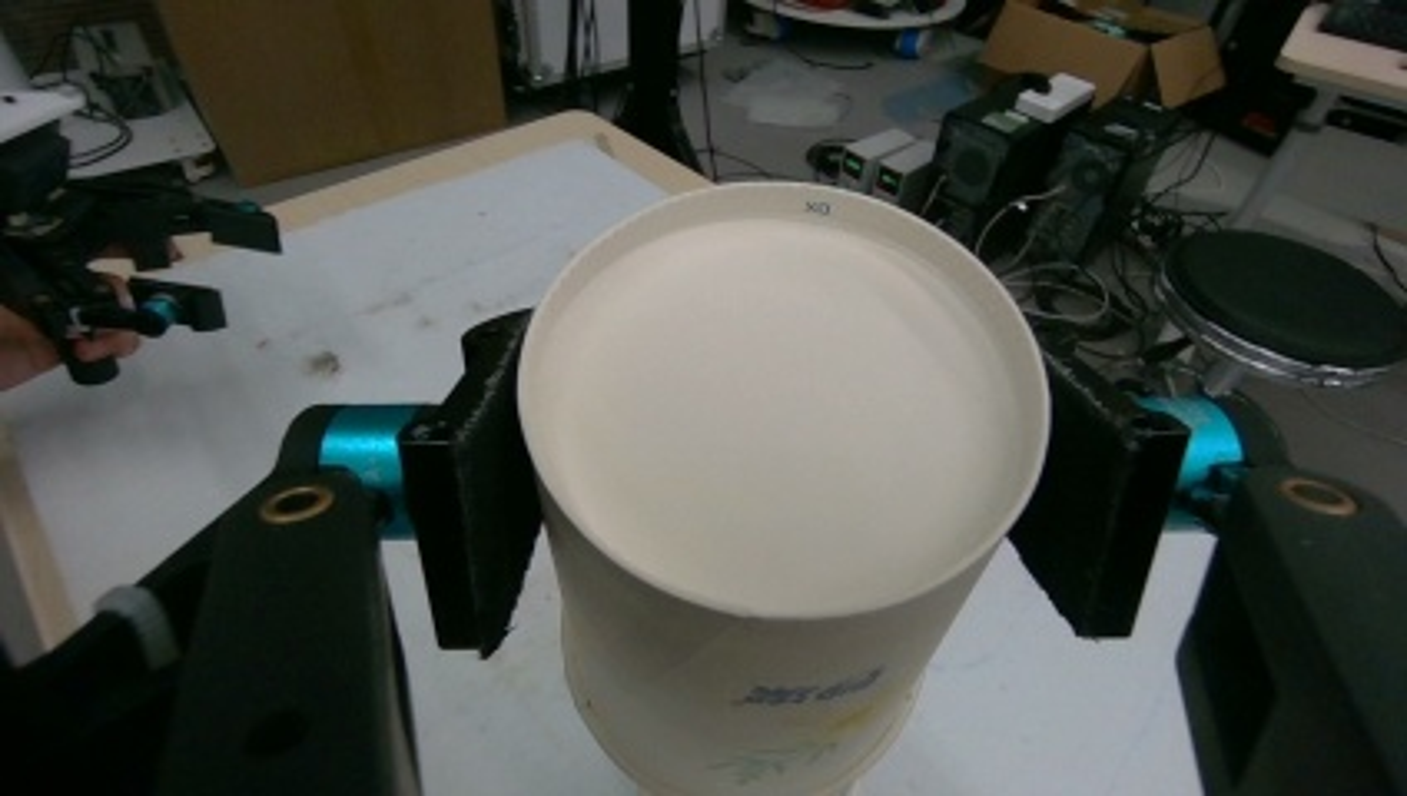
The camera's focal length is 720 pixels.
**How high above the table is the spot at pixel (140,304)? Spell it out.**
one hundred twenty millimetres

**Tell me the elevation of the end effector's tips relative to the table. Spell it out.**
two hundred sixty-five millimetres

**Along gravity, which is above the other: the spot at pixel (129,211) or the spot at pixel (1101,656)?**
the spot at pixel (129,211)

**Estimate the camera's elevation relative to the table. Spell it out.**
three hundred forty-eight millimetres

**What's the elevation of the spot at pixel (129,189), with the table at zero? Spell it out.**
one hundred thirty millimetres

